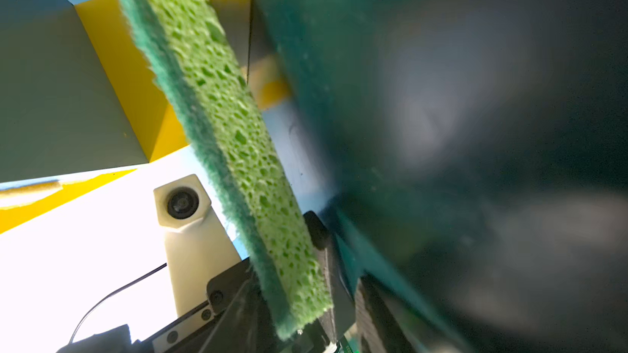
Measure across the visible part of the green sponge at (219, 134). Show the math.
Physical size ≈ 2.4 cm
Edge pixels: (193, 146), (261, 116)
Size in the image = √((261 − 193)² + (146 − 116)²) = 74 px
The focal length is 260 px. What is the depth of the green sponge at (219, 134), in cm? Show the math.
Depth = focal length × physical size ÷ size in the image = 260 × 2.4 ÷ 74 = 8.4 cm
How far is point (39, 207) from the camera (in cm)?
29.3
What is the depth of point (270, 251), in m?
0.09
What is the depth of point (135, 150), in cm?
30.1
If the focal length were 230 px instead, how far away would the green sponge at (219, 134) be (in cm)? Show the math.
Depth = focal length × physical size ÷ size in the image = 230 × 2.4 ÷ 74 = 7.5 cm
